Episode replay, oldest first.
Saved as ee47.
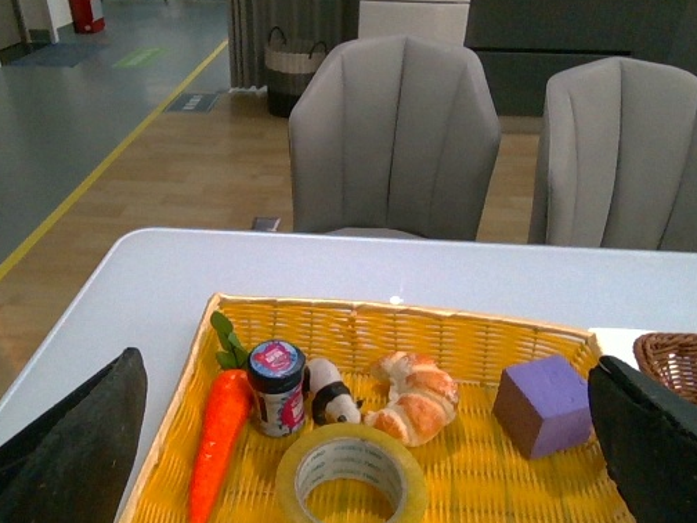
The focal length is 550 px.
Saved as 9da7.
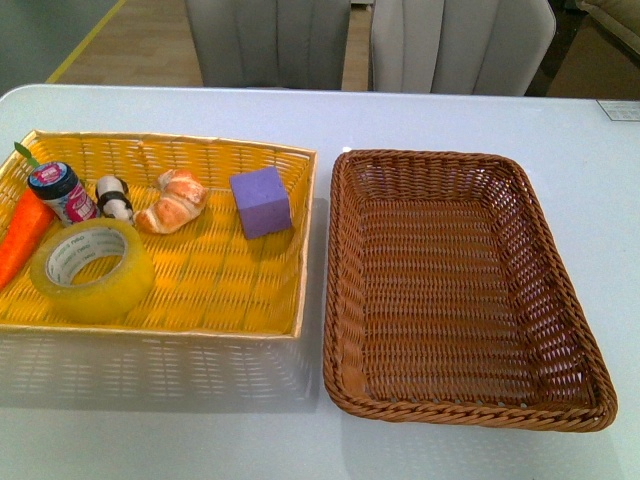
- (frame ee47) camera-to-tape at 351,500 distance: 45.2 cm.
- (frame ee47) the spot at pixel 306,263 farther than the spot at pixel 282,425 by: 28.5 cm.
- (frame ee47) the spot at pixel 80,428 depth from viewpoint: 7.6 cm.
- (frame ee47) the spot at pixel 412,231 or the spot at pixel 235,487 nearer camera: The spot at pixel 235,487.
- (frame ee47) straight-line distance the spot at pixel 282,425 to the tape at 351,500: 8.4 cm.
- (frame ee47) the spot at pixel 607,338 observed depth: 65.4 cm.
